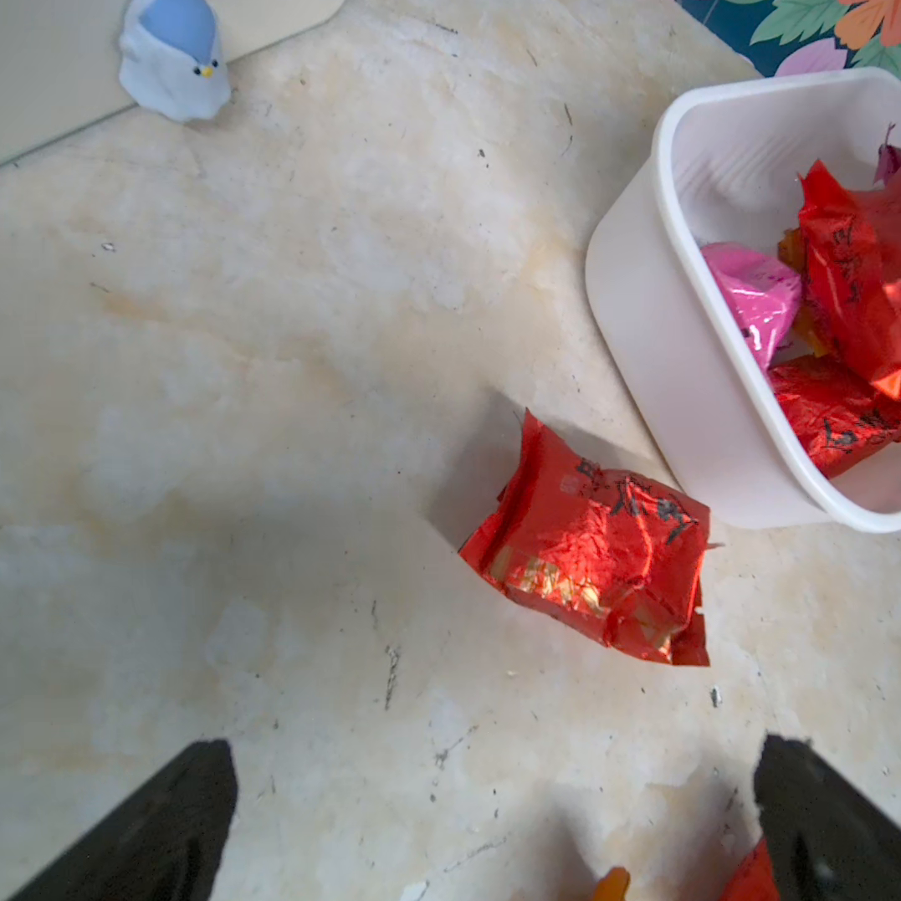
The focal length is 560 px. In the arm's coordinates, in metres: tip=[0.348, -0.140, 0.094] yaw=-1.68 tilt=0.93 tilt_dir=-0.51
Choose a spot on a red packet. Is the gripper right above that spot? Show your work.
Red packet: at (591, 543)
Spot straight below the gripper: (381, 729)
Error right in the image ≈ 0.051 m
Error up in the image ≈ 0.049 m
Image right, in the arm's axes = (cos(yaw), sin(yaw)) = (cos(-1.68), sin(-1.68)) = (-0.109, -0.994)
Image up, in the arm's axes = (-sin(yaw), cos(yaw)) = (0.994, -0.109)
Move = error right * image right + error up * image up = 0.051 * (-0.109, -0.994) + 0.049 * (0.994, -0.109) = (0.043, -0.056) m
Target = tip + move = (0.348, -0.140) + (0.043, -0.056) = (0.391, -0.196) m
Length of the move = sqrt(0.043^2 + (-0.056)^2) = 0.071 m
Lined up (within 0.02 m)? 0.071 >= 0.02, so no
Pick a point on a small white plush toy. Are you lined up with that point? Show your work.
Small white plush toy: at (173, 73)
Spot straight below the gripper: (381, 729)
Error right in the image ≈ -0.081 m
Error up in the image ≈ 0.159 m
Image right, in the arm's axes = (cos(yaw), sin(yaw)) = (cos(-1.68), sin(-1.68)) = (-0.109, -0.994)
Image up, in the arm's axes = (-sin(yaw), cos(yaw)) = (0.994, -0.109)
Move = error right * image right + error up * image up = -0.081 * (-0.109, -0.994) + 0.159 * (0.994, -0.109) = (0.167, 0.063) m
Target = tip + move = (0.348, -0.140) + (0.167, 0.063) = (0.515, -0.077) m
Length of the move = sqrt(0.167^2 + 0.063^2) = 0.178 m
Lined up (within 0.02 m)? 0.178 >= 0.02, so no
